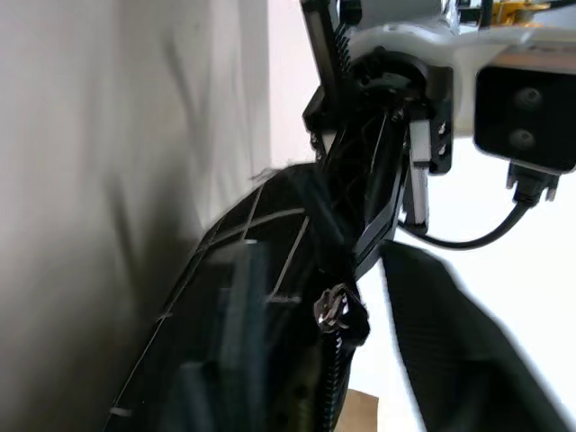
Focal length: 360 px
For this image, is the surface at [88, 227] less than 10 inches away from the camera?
yes
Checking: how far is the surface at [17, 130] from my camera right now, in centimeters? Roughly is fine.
10 centimeters
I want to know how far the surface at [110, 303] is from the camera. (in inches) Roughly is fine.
6 inches
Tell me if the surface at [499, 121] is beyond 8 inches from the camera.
no
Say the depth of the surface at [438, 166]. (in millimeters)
147 millimeters
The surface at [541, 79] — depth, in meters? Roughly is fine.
0.11 meters
